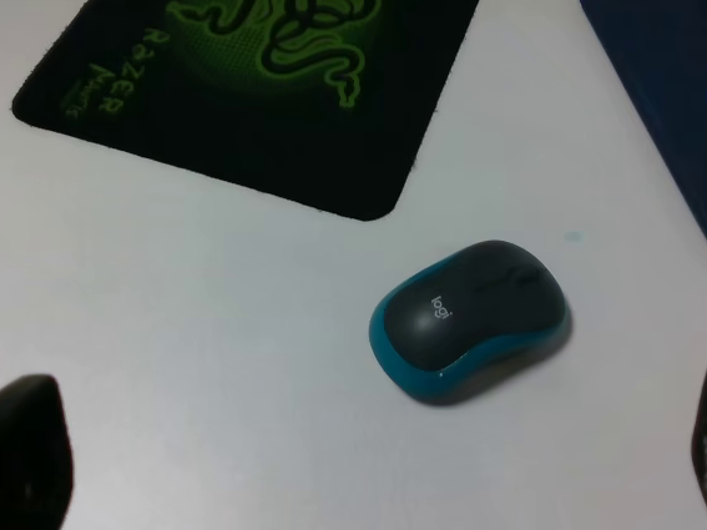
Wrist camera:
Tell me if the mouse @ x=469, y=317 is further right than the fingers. yes
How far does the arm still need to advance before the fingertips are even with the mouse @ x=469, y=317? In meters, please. 0.193m
